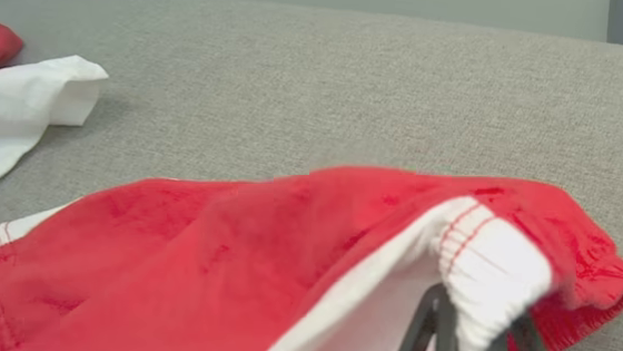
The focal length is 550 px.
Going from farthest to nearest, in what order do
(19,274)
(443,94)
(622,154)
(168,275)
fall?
1. (443,94)
2. (19,274)
3. (622,154)
4. (168,275)

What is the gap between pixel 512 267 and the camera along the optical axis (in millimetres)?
81

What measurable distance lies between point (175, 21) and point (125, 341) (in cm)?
33.3

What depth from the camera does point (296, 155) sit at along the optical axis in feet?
1.043

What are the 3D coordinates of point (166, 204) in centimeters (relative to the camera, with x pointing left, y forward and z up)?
(6.6, 28.2, -1.5)

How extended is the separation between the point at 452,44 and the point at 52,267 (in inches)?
10.30

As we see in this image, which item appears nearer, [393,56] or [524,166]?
[524,166]

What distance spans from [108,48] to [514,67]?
0.313 metres

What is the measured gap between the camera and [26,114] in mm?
381

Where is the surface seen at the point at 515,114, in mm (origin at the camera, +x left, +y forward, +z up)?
(-111, 292, 35)

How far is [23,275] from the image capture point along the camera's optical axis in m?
0.290

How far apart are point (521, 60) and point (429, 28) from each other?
0.079 meters

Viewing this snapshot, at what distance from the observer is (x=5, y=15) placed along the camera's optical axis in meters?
0.617

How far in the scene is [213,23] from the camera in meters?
0.471

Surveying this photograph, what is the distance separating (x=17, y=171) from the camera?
39.5 cm

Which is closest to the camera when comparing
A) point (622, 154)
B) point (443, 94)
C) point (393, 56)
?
point (622, 154)

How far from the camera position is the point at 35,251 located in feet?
1.002

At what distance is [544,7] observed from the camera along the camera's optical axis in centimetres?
64.9

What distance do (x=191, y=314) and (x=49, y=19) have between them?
443 mm

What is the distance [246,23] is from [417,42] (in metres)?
0.145

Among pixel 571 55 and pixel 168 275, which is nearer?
pixel 168 275

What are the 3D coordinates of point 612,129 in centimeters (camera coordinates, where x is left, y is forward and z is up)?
(-15.5, 26.4, 2.6)
